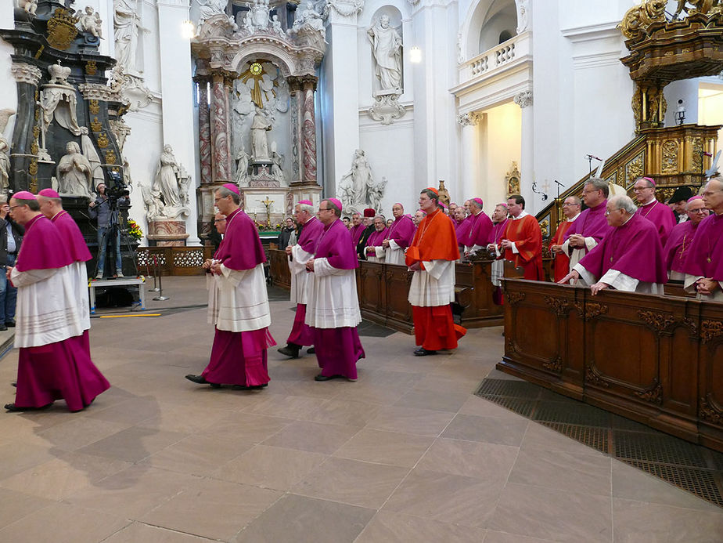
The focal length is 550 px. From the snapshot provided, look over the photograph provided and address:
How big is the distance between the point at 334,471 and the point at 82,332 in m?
2.85

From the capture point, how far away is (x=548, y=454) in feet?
12.1

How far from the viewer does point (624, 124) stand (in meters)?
13.9

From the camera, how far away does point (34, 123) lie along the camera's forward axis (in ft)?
33.2

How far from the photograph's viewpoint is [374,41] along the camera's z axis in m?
21.0

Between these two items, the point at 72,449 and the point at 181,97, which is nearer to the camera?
the point at 72,449

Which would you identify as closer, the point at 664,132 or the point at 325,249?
the point at 325,249

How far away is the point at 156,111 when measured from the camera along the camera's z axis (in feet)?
59.7

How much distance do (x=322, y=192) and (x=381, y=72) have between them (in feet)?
16.7

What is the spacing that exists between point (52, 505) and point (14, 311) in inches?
242

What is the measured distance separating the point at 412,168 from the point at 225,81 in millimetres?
7601

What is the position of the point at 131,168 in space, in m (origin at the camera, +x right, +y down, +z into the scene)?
(-7.16, -3.19, 17.23)

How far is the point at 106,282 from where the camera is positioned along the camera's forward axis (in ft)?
31.9

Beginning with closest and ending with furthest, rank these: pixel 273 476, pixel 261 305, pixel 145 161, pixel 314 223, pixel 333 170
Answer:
pixel 273 476 < pixel 261 305 < pixel 314 223 < pixel 145 161 < pixel 333 170

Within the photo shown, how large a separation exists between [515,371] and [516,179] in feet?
47.1

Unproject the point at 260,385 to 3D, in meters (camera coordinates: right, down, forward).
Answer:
(-0.97, 1.08, 5.29)

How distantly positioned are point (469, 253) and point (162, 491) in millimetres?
6187

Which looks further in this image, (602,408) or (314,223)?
(314,223)

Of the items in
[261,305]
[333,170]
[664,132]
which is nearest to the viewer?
[261,305]

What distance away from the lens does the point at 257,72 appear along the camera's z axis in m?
21.9

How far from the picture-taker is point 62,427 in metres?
4.39

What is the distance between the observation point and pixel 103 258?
10.3 meters

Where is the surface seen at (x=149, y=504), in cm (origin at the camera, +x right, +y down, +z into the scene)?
(-119, 131, 311)
